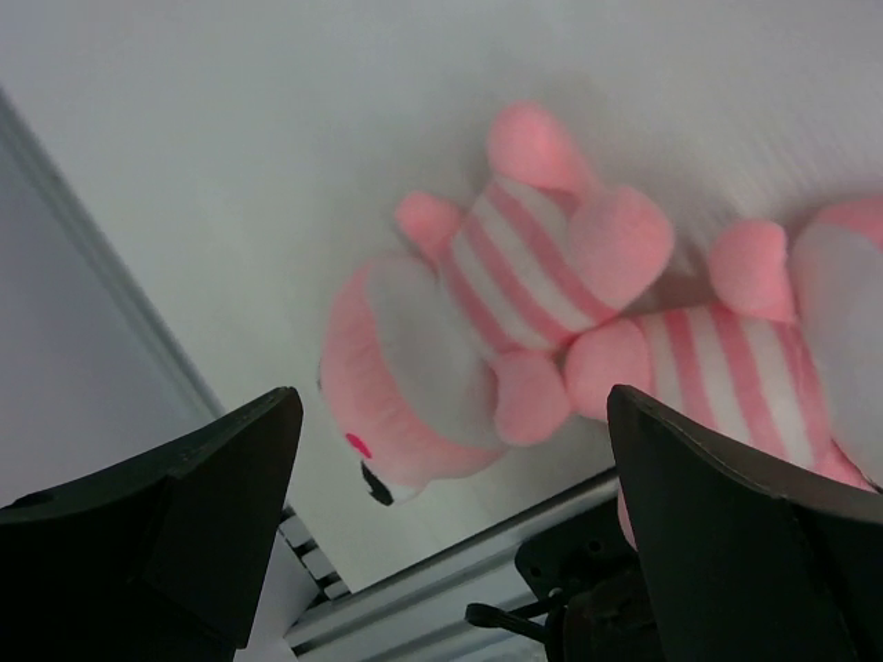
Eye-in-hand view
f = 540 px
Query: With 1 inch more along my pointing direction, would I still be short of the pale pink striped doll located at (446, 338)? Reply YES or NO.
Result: YES
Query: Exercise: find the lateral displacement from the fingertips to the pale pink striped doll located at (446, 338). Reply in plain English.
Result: 0.1 inches to the left to line up with the pale pink striped doll located at (446, 338).
